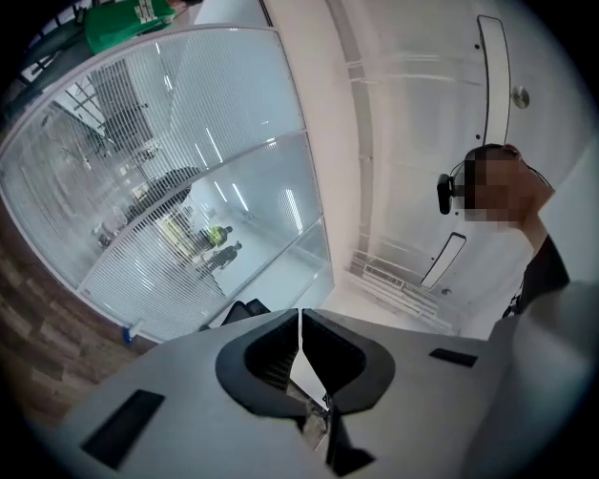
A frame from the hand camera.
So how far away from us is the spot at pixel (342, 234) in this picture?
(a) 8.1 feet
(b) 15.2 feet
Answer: (a) 8.1 feet
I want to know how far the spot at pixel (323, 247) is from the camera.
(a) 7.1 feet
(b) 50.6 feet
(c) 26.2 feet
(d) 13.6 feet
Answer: (a) 7.1 feet
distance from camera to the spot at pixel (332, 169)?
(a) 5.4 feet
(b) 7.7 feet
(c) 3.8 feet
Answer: (a) 5.4 feet
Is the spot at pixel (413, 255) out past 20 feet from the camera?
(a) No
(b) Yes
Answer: (a) No
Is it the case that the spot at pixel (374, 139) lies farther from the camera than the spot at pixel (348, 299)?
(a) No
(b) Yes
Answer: (a) No
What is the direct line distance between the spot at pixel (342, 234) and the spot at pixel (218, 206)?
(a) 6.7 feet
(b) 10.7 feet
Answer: (a) 6.7 feet
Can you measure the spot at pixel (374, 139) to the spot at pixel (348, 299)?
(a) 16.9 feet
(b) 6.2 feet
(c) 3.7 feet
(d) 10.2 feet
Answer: (d) 10.2 feet
